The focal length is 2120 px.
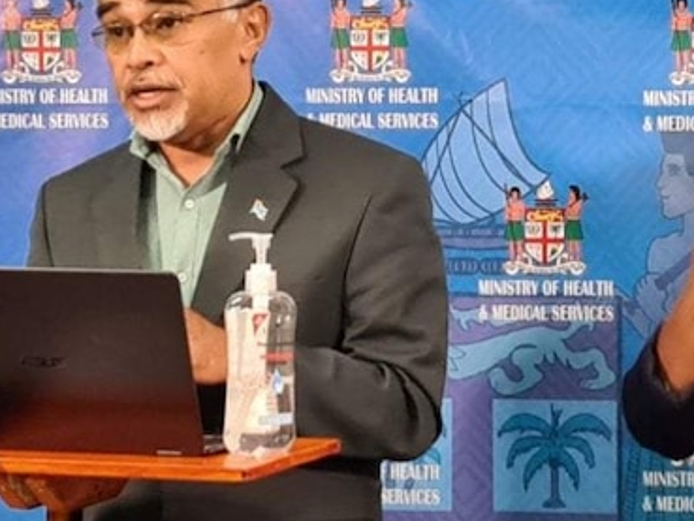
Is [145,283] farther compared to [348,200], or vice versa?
[348,200]

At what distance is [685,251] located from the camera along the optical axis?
164 inches

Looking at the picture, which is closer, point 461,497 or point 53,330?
point 53,330

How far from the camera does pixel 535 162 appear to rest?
420 cm

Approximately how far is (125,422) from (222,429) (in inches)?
14.9

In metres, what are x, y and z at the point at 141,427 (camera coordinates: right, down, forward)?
(-0.23, 0.19, 2.40)

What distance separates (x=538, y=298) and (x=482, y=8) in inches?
22.9

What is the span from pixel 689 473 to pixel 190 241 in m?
1.50

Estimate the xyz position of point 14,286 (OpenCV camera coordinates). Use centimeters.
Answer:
(-37, 3, 236)

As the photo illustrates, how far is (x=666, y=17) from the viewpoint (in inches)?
164

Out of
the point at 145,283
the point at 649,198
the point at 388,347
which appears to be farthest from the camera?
the point at 649,198

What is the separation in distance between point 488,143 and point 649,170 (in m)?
0.32

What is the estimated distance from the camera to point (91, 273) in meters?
2.31

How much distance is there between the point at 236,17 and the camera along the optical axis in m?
3.15

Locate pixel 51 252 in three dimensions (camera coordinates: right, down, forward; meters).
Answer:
(-0.44, -0.01, 3.12)

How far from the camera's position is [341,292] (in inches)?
118

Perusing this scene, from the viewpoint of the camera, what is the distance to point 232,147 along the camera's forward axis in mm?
3114

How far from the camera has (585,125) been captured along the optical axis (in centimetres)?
420

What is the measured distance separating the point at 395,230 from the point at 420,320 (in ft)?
0.45

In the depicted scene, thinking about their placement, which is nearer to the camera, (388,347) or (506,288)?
(388,347)

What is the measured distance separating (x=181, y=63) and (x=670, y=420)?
42.6 inches

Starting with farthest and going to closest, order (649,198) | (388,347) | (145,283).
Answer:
(649,198) > (388,347) > (145,283)

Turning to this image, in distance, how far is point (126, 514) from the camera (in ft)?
9.90
